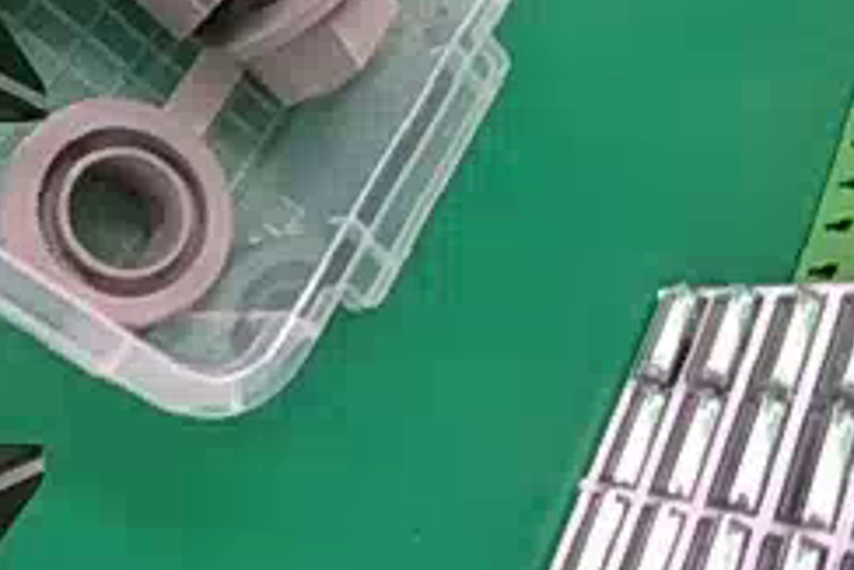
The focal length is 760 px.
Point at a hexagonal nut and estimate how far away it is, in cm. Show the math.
Location: (316, 64)
Opposite edges: (319, 25), (355, 72)
Size in pixels = √((355 - 319)² + (72 - 25)²) = 59 px
Real size ≈ 2.7 cm
Distance = focal length · real size / size in pixels = 760 · 2.7 / 59 = 34.8 cm
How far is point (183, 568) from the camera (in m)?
0.39
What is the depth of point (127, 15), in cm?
37.9
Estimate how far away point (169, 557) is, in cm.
38.3
